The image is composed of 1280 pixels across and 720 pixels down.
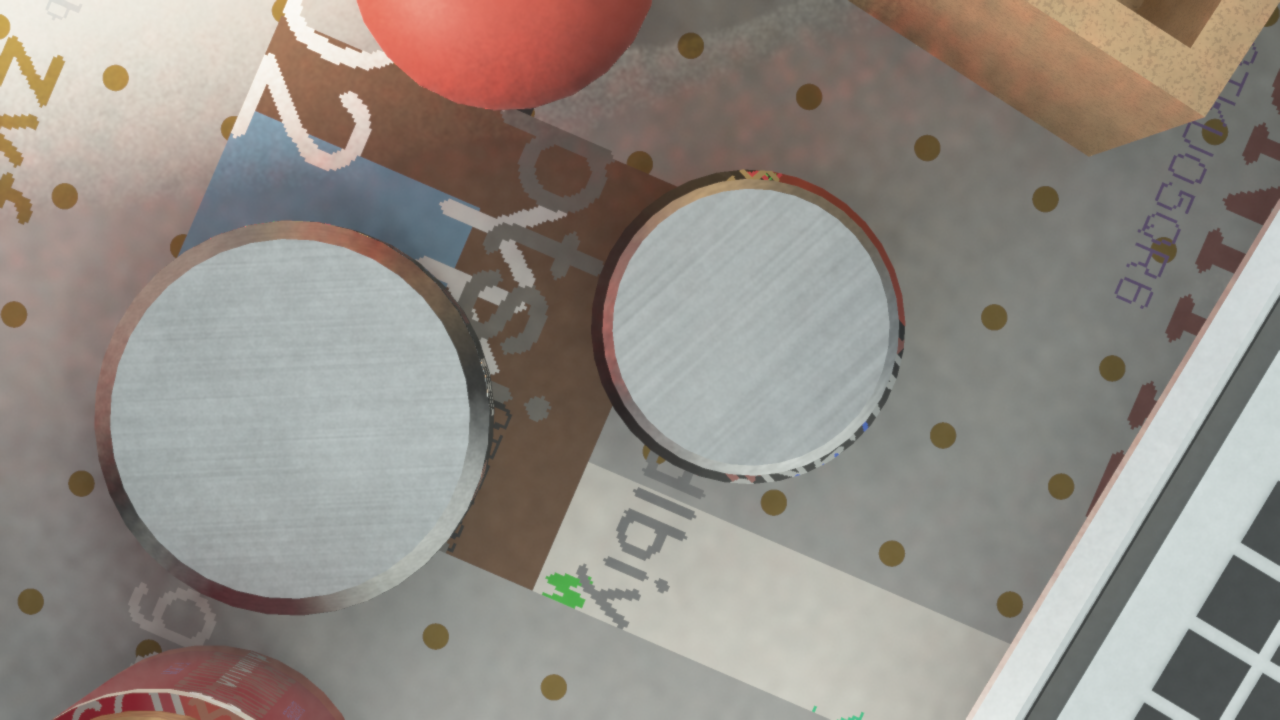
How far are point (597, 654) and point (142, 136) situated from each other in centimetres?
15.4

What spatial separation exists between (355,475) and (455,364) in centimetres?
3.2

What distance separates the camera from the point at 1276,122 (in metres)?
0.82

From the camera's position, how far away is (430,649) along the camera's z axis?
32.50 inches

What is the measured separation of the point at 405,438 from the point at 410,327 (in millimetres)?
24

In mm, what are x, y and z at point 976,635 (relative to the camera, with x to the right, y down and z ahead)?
(75, 62, 825)

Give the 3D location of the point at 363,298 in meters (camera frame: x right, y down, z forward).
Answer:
(-0.059, -0.013, 0.789)

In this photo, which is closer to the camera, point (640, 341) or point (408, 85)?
point (640, 341)

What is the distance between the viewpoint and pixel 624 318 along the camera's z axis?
2.369 ft

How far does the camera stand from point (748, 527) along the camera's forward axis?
32.48 inches

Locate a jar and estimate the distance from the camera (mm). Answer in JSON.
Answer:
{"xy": [748, 326], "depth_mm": 722}

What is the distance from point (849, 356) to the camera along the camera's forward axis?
72.2cm

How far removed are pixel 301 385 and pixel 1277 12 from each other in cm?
23.3

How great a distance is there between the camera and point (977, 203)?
2.704ft

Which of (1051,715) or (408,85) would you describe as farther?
(408,85)

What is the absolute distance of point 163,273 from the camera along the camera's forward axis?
0.79 meters

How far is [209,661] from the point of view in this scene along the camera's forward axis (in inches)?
30.85
